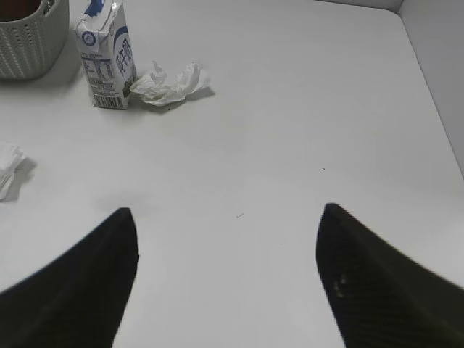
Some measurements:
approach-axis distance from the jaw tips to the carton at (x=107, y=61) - 29.2 cm
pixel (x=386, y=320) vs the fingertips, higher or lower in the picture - lower
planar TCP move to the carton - 12.4 cm left, 1.2 cm up
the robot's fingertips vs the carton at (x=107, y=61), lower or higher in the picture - lower
